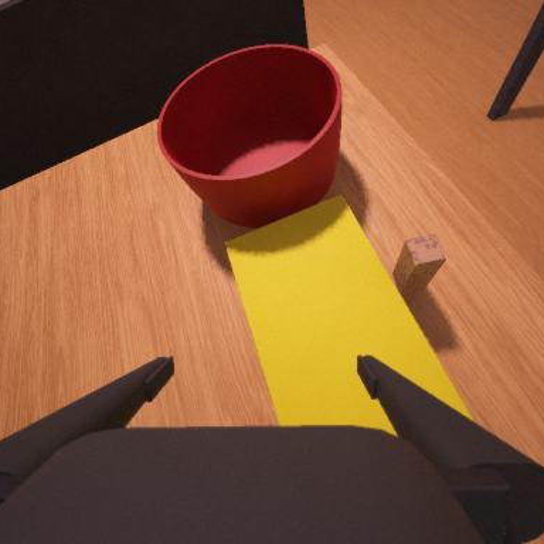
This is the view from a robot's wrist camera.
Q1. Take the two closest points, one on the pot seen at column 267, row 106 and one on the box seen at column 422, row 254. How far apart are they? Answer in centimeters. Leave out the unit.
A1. 10.7

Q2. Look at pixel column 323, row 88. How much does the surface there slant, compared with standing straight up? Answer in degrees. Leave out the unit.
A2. 2

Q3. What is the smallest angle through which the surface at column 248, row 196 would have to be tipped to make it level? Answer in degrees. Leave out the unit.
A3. 88

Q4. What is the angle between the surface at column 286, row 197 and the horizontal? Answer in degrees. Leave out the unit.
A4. 85

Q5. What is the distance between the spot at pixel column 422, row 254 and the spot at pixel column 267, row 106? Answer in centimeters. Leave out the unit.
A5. 28.7

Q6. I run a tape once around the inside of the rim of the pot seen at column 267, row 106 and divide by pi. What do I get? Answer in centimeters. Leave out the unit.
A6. 17.6

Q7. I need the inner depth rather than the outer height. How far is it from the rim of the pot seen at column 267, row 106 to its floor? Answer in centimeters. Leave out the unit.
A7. 8.3

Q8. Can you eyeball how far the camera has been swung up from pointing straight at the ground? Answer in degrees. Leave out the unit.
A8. 27

